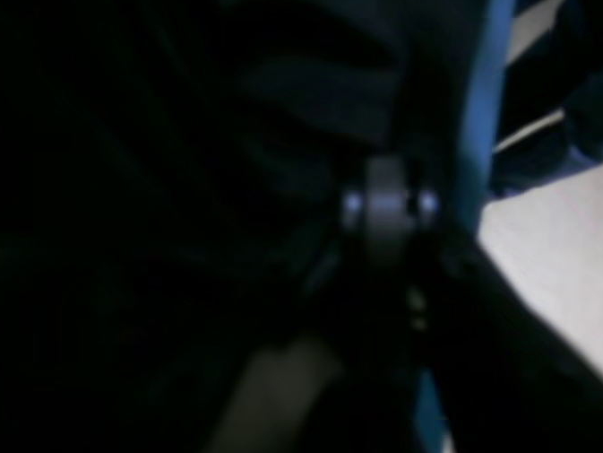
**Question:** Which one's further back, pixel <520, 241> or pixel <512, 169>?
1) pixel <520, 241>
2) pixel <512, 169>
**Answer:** 1) pixel <520, 241>

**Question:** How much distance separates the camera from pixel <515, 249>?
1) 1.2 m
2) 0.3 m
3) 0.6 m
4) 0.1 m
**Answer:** 1) 1.2 m

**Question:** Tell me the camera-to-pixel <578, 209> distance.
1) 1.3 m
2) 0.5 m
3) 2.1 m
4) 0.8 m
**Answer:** 1) 1.3 m

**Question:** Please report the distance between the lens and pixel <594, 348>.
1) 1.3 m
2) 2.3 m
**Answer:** 1) 1.3 m

